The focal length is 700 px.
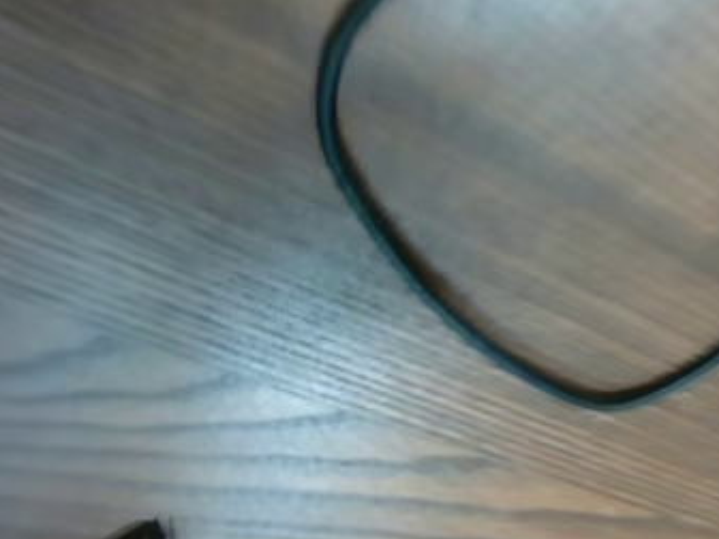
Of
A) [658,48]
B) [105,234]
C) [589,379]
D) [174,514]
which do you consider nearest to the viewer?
[658,48]

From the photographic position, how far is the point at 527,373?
0.627 ft

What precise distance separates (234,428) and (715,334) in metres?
0.141

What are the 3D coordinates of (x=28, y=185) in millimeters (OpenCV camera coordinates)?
(-71, -18, 168)

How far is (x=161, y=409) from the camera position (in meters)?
0.198

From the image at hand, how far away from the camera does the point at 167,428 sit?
0.201 metres

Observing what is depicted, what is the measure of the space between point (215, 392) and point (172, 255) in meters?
0.041

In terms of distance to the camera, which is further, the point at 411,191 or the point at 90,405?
the point at 90,405

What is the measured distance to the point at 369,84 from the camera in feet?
0.515

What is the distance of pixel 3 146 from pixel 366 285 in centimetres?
8.4

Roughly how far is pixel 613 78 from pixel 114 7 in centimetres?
10.6

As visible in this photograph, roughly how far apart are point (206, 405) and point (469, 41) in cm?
11.8

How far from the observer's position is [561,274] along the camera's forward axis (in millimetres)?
179

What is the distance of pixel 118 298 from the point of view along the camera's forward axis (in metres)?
0.182

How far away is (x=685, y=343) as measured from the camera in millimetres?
189

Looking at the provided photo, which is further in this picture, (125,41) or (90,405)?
(90,405)

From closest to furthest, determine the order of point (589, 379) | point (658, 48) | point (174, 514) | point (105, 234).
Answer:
1. point (658, 48)
2. point (105, 234)
3. point (589, 379)
4. point (174, 514)

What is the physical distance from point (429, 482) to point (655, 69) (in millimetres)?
136

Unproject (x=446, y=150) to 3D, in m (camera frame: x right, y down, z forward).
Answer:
(0.021, -0.028, 0.164)

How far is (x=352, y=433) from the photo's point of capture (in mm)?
203

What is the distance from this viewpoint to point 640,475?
0.214 meters

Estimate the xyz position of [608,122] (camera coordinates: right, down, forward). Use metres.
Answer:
(0.059, -0.035, 0.160)

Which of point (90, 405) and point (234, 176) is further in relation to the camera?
point (90, 405)
